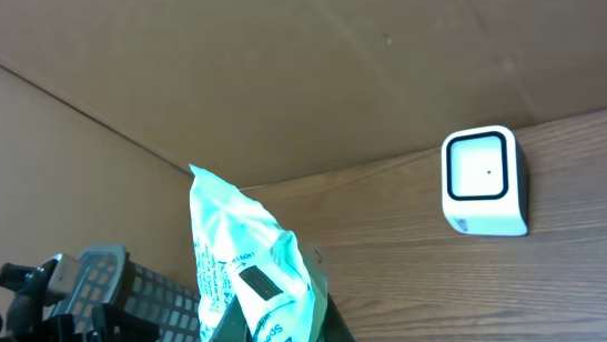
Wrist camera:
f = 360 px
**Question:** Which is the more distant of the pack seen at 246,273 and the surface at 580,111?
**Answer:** the surface at 580,111

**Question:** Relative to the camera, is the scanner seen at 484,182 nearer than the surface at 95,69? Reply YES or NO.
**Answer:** YES

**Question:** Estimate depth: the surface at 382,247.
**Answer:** 58.9 cm

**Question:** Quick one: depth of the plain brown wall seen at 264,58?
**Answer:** 53.1 cm

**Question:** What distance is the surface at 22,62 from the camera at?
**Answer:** 68.2 cm

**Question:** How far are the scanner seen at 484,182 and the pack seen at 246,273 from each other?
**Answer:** 44.4 cm

